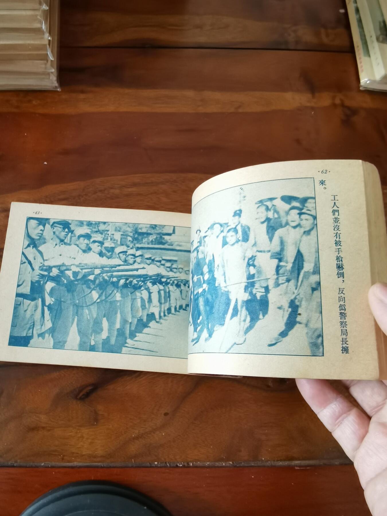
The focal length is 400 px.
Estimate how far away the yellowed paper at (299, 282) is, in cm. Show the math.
Endpoints: (287, 162), (287, 377)
Real size ≈ 10.9 cm
Size in the image = 377 - 162 = 215 px
Depth = focal length · real size / size in the image = 400 · 10.9 / 215 = 20.3 cm
